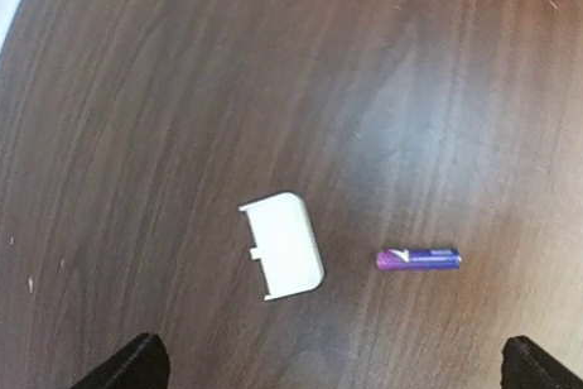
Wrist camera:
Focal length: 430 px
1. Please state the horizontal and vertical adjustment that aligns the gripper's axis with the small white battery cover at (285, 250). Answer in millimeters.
Go 26 millimeters left and 64 millimeters down.
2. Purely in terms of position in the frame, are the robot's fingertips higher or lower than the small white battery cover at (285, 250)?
The robot's fingertips are lower in the frame.
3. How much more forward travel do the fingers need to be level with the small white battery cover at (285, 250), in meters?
Still 0.125 meters.
